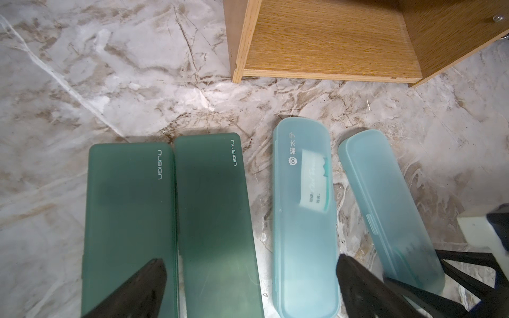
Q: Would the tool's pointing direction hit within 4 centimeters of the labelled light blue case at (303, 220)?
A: no
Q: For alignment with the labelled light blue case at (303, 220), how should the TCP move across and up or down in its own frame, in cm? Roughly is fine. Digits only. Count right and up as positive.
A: 6, -5
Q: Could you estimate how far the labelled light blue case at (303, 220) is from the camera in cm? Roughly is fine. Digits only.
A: 20
